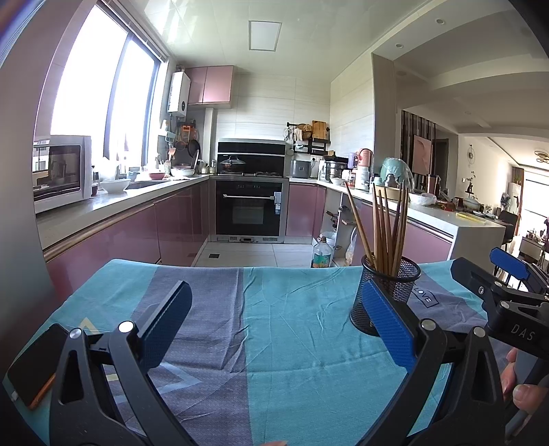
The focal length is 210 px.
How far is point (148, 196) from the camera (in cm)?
82.2
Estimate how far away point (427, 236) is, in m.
0.725
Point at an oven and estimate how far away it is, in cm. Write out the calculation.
Location: (250, 205)
Endpoints: (214, 208), (286, 210)
Apparent size = sqrt((286 - 214)**2 + (210 - 208)**2) = 72 px
Real size ~ 80.1 cm
Distance from the camera = focal length * real size / apparent size = 210 * 80.1 / 72 = 233.6 cm
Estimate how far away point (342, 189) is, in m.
1.628
